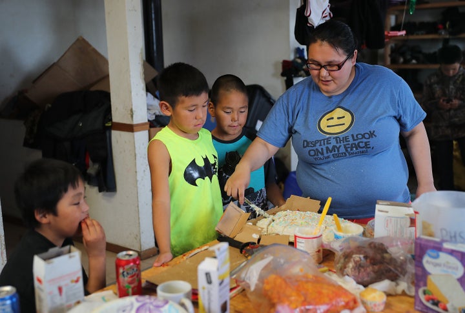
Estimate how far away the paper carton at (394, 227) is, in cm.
151.5
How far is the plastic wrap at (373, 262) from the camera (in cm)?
135.0
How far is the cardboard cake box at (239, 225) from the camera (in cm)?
171.9
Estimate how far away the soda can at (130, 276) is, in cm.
123.4
